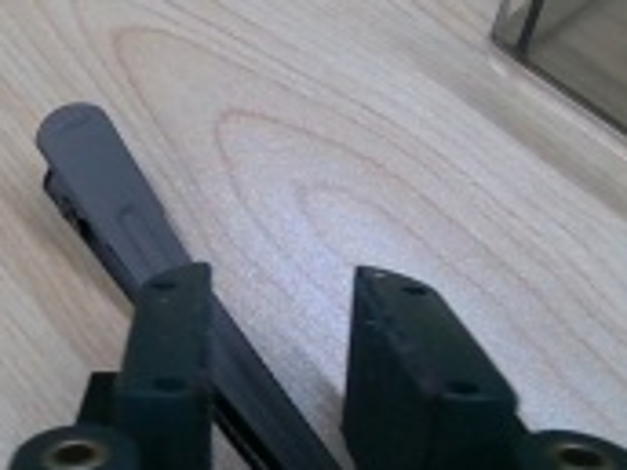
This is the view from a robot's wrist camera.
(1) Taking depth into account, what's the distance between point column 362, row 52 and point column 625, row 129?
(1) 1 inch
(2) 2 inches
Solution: 2
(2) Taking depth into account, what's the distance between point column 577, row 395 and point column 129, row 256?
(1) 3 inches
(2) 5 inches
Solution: 1
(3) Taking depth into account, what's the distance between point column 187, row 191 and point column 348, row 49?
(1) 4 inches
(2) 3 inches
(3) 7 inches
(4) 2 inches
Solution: 4
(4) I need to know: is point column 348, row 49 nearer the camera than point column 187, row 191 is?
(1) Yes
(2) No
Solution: 2
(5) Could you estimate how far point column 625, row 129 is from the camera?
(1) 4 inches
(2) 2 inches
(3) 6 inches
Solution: 3
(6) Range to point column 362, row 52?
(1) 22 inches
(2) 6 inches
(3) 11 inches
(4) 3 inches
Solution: 2
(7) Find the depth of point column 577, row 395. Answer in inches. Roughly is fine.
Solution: 5 inches.
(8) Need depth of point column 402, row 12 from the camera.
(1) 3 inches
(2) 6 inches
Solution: 2
